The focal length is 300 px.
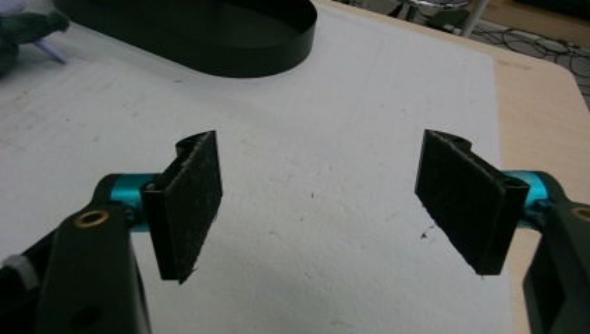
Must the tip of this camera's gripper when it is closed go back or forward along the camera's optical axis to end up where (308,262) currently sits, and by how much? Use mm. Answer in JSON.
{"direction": "forward", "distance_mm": 54}

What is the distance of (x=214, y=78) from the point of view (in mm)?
265

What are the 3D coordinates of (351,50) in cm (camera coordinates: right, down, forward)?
(6.1, -12.4, 32.2)

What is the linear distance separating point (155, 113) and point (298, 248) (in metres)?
0.150

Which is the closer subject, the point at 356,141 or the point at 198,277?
the point at 198,277

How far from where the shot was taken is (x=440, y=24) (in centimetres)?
188.3

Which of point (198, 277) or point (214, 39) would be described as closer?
point (198, 277)

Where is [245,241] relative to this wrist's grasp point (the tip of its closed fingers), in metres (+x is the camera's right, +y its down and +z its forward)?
(-0.036, 0.036, 0.058)

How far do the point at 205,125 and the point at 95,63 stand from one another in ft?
0.417

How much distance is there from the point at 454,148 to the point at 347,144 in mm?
143

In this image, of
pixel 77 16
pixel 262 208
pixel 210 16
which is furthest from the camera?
pixel 210 16

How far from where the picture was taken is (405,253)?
0.176m

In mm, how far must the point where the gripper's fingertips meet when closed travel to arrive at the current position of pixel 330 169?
101

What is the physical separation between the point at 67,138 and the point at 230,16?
0.723ft

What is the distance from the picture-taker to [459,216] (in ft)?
0.280

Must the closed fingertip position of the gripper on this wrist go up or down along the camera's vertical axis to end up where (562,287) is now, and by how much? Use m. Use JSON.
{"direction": "down", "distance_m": 0.018}

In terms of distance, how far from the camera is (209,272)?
0.157m

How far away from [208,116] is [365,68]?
165 mm

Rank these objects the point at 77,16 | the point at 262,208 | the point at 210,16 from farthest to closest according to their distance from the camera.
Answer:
1. the point at 210,16
2. the point at 77,16
3. the point at 262,208

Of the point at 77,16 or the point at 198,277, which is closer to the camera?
the point at 198,277

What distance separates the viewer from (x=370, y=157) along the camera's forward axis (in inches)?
8.80

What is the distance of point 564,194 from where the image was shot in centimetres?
7.9

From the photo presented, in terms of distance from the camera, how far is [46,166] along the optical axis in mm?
188

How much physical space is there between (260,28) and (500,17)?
91.43 inches

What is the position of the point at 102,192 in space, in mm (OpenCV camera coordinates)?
(-52, 7, 82)

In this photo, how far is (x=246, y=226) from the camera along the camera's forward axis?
17.6 cm

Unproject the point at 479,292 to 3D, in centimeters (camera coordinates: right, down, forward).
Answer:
(10.2, 7.0, 16.6)
